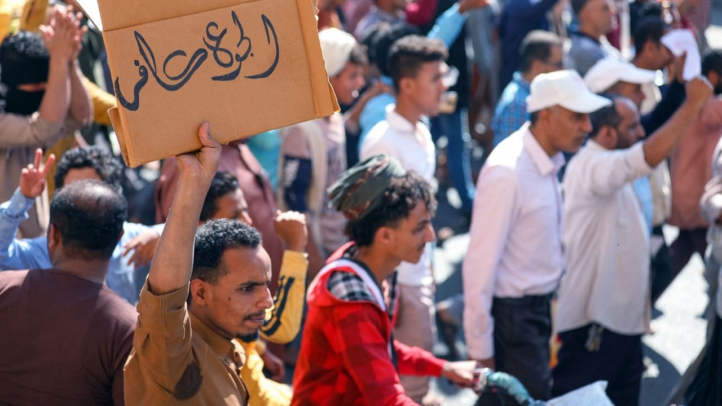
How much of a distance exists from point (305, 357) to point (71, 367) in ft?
2.72

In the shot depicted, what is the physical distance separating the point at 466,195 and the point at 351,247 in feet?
14.4

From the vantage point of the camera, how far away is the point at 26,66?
13.6 feet

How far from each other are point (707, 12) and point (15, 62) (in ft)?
23.3

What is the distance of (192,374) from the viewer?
87.5 inches

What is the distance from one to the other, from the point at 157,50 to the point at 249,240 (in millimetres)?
774

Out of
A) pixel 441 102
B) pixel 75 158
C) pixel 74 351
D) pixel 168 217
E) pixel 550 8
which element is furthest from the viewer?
pixel 550 8

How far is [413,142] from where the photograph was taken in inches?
186

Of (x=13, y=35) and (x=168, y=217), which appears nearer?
(x=168, y=217)

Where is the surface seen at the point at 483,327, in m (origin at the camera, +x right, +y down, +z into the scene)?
(0.59, 0.60, 3.96)

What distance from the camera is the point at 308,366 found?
3.00 m

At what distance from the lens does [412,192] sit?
11.0ft

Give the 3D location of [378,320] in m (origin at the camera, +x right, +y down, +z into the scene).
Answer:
(0.06, 0.43, 2.99)

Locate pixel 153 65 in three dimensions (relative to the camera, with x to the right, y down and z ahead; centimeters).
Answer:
(-51, -34, 203)

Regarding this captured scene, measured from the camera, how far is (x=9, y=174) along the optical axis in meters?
4.06

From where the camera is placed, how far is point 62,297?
267cm

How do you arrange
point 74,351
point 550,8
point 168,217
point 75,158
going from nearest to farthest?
point 168,217 < point 74,351 < point 75,158 < point 550,8

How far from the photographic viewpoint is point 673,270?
587 centimetres

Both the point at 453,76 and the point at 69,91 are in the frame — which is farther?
the point at 453,76

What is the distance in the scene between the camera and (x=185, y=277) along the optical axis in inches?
80.7

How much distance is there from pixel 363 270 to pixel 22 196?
4.54ft

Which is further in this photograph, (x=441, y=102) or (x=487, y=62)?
(x=487, y=62)

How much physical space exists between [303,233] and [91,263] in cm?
95
